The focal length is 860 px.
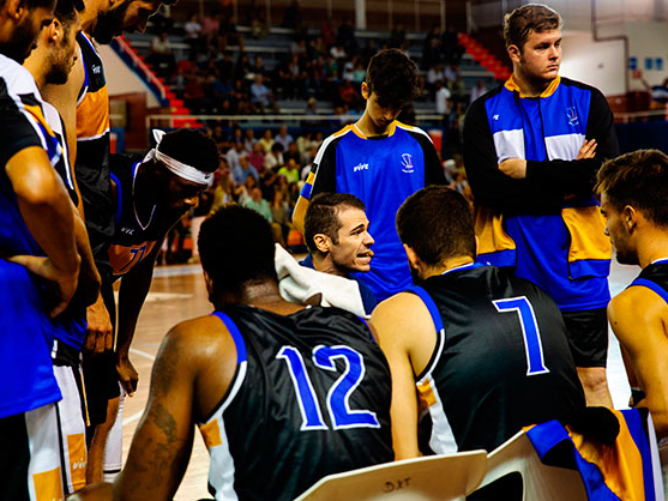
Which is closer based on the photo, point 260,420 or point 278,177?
point 260,420

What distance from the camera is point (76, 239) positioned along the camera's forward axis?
2082 millimetres

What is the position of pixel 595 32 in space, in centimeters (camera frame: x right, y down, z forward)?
(849, -707, 2788)

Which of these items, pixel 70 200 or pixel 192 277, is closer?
pixel 70 200

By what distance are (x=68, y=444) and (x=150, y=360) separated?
5.15 m

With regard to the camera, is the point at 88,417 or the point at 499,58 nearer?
the point at 88,417

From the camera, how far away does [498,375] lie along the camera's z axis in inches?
90.6

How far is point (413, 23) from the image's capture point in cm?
2813

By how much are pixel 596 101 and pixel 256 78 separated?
58.6 ft

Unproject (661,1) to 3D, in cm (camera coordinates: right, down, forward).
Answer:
(1080, -821, 2832)

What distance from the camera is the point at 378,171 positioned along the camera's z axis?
4338mm

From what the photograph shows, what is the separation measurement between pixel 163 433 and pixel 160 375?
0.43 feet

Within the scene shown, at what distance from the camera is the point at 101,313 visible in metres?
2.67

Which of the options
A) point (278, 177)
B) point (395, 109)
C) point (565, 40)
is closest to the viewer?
point (395, 109)

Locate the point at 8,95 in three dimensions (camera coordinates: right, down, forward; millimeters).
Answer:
(-721, -345, 1892)

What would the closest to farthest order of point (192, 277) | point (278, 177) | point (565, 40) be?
point (192, 277)
point (278, 177)
point (565, 40)

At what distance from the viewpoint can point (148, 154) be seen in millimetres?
3257

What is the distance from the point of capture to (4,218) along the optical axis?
1.95 meters

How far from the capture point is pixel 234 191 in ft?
51.9

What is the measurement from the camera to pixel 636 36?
27.9 m

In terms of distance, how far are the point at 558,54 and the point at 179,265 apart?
13.0 meters

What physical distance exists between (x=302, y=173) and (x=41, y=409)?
15.8 m

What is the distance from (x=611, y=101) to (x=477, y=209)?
24736 mm
